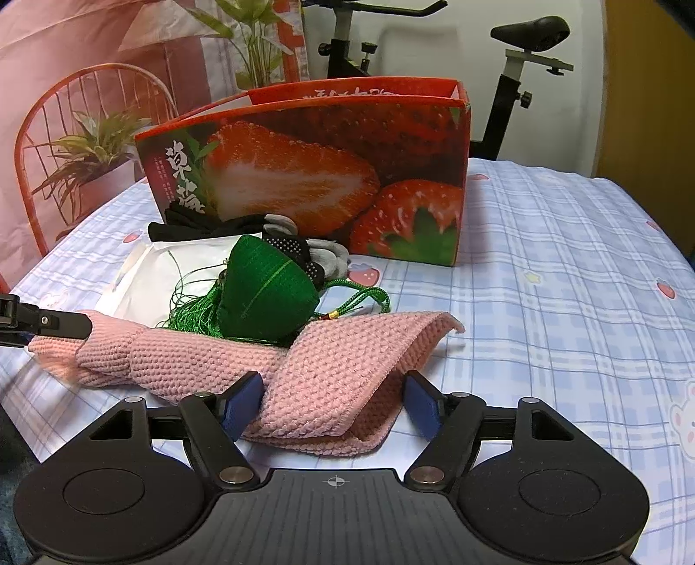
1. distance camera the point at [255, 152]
22.8cm, roughly.
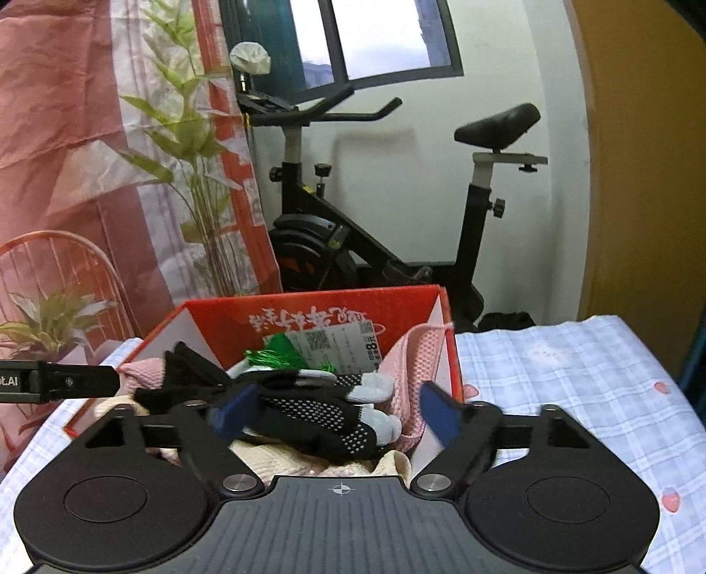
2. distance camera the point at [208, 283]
83.5cm, roughly.
